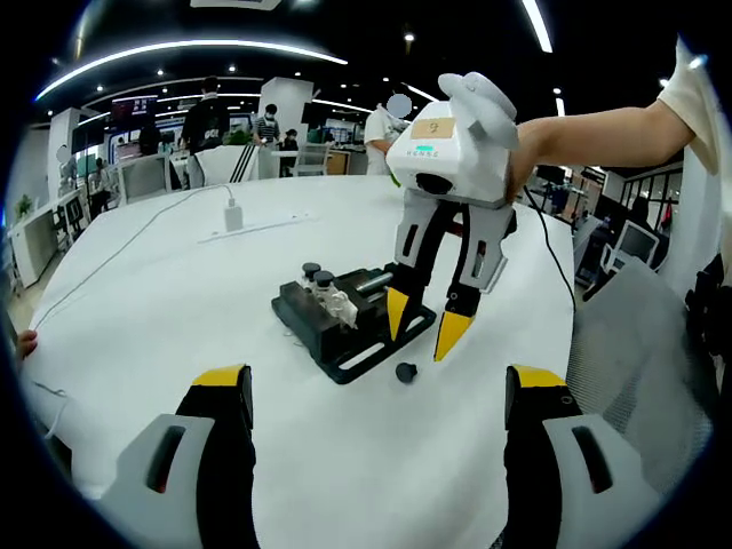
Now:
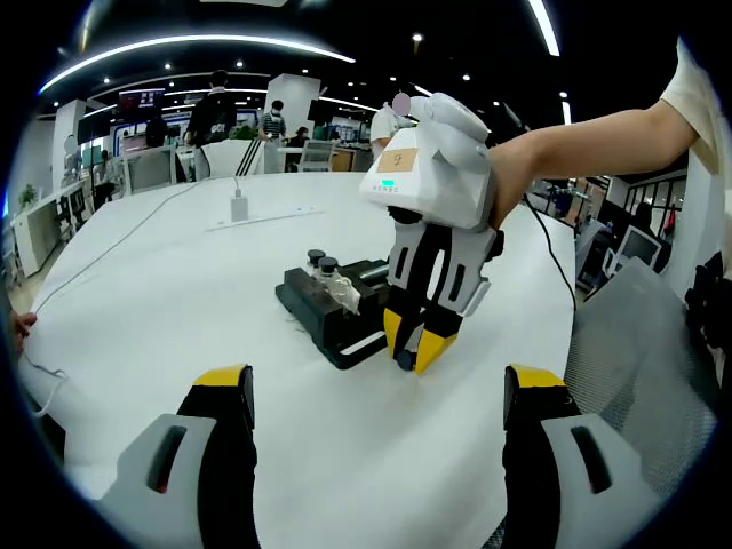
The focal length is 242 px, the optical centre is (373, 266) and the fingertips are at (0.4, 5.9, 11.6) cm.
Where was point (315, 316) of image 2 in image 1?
[312, 331]
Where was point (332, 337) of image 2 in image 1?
[330, 353]
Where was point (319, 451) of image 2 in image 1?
[320, 464]
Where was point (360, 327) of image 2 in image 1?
[359, 341]
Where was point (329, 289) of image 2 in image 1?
[326, 304]
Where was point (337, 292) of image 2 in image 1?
[334, 307]
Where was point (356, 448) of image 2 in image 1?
[356, 461]
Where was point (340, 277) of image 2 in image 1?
[336, 291]
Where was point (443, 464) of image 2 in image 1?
[444, 471]
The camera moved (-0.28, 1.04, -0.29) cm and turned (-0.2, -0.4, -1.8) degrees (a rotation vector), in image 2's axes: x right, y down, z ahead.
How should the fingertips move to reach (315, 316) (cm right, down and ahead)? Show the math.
Match in image 1: (312, 331)
Lens distortion: too large to triangulate
Depth by eye ~ 20.8 cm
Right of the camera ~ -5.2 cm
Down from the camera ~ 4.4 cm
Offset = (right, down, depth) - fingertips = (-5.2, 4.4, 20.8) - (0.4, 5.9, 11.6) = (-5.6, -1.5, 9.2) cm
If I closed now, would that point be between the fingertips? no
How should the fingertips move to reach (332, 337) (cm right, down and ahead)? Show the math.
Match in image 1: (330, 353)
Lens distortion: too large to triangulate
Depth by eye ~ 20.8 cm
Right of the camera ~ -3.7 cm
Down from the camera ~ 6.4 cm
Offset = (right, down, depth) - fingertips = (-3.7, 6.4, 20.8) - (0.4, 5.9, 11.6) = (-4.1, 0.5, 9.2) cm
If I closed now, would that point be between the fingertips? no
